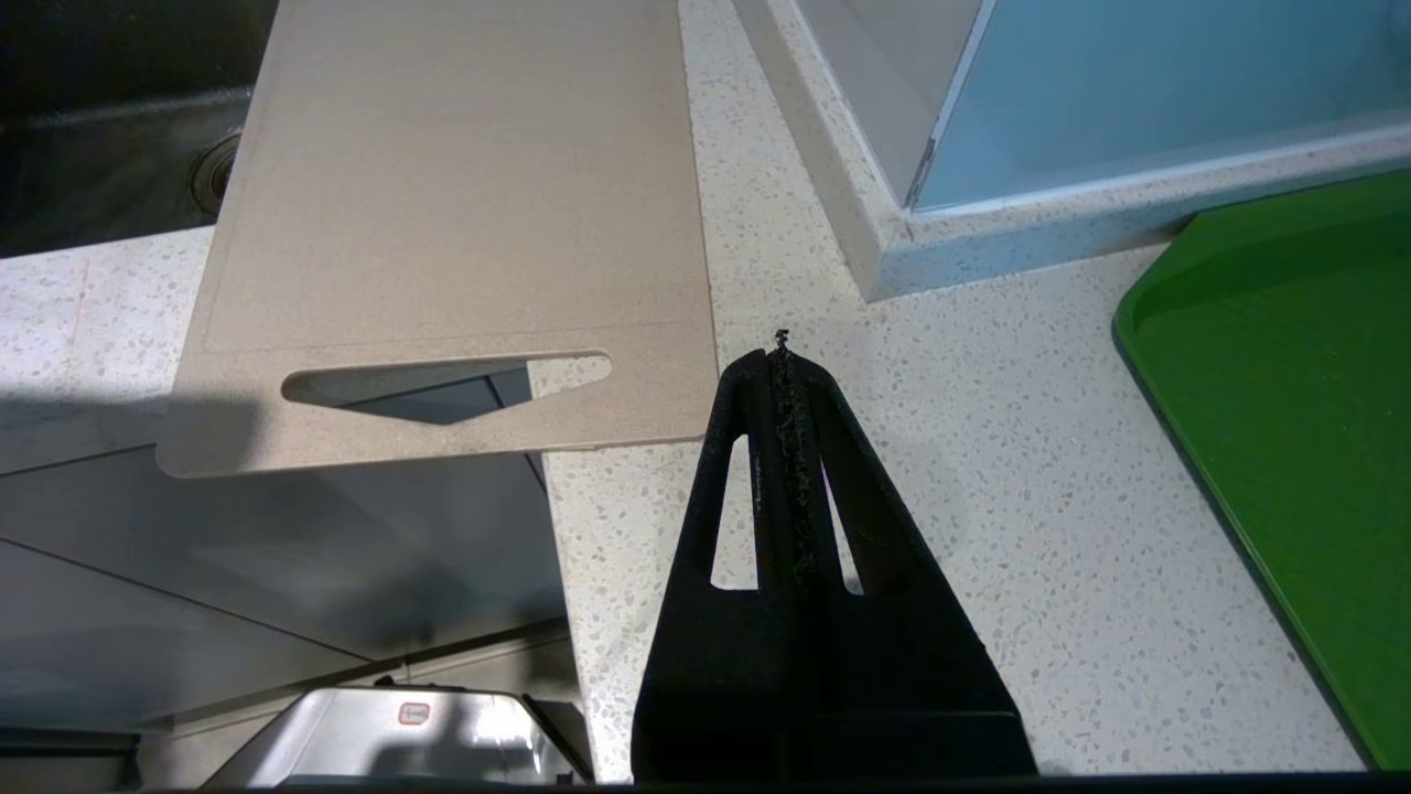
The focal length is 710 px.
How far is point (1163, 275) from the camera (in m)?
0.372
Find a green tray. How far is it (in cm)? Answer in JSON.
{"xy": [1266, 310], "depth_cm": 39.1}
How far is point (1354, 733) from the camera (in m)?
0.280
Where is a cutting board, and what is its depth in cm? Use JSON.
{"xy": [458, 224], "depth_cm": 37.4}
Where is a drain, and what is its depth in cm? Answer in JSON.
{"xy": [203, 169], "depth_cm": 64.6}
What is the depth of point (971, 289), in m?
0.376
